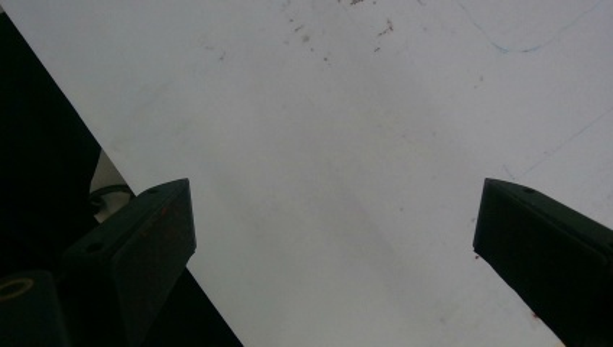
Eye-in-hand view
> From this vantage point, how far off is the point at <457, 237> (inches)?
It's 9.6 inches away.
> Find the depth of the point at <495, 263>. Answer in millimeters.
About 90 millimeters from the camera.
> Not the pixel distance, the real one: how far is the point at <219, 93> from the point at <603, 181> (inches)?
12.1 inches
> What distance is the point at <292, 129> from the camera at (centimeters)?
24.8 centimeters or so.
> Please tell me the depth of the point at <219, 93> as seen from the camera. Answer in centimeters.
Close to 25.0 centimeters.
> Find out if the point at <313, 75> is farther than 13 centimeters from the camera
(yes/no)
yes
